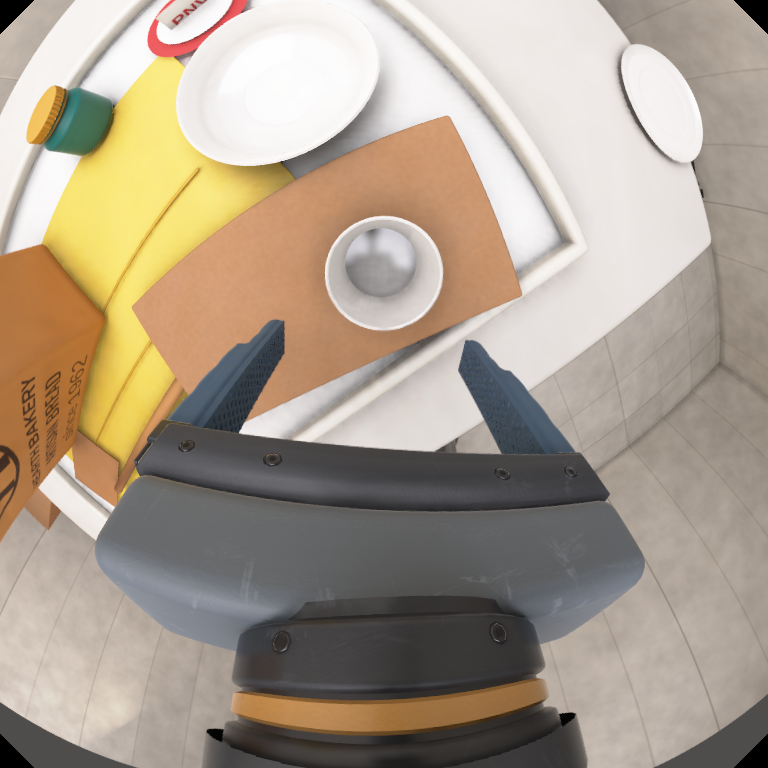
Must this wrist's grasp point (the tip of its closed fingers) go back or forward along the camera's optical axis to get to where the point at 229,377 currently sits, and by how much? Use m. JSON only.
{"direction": "back", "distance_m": 0.086}

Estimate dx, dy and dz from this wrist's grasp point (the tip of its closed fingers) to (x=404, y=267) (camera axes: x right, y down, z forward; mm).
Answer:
(23, -70, 38)

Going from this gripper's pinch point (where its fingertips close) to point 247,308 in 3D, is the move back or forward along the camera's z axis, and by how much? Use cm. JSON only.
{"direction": "forward", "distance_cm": 5.6}

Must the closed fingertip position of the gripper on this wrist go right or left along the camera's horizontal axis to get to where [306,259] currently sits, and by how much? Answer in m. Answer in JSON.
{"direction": "left", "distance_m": 0.059}

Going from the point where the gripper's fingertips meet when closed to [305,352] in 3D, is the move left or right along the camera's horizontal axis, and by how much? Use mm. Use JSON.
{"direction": "left", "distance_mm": 67}

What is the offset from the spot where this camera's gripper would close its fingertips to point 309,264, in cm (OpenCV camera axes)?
(-5.7, -7.6, 4.1)

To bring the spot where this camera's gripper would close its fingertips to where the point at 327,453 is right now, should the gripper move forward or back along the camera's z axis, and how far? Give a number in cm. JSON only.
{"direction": "back", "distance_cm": 13.1}

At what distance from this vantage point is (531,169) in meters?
0.220

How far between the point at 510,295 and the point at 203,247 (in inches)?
11.23

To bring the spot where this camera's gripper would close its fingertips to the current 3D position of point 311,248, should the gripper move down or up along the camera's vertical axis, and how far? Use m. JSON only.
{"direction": "up", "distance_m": 0.088}

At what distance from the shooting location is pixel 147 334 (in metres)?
0.265

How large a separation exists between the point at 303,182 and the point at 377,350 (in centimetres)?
16.4

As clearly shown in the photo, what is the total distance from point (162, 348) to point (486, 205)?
346 mm

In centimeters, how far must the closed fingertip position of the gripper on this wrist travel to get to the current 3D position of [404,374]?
10.7

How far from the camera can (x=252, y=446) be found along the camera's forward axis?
73 millimetres

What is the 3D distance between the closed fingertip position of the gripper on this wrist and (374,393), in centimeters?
11.6

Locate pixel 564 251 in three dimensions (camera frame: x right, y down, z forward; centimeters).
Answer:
(17.8, -13.0, 25.4)

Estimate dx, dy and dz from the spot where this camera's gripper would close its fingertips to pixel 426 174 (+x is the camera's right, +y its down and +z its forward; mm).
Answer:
(41, -146, 8)

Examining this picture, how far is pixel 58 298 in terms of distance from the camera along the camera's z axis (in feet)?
0.690

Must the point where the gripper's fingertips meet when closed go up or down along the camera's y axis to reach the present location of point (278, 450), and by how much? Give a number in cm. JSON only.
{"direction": "down", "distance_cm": 4.2}
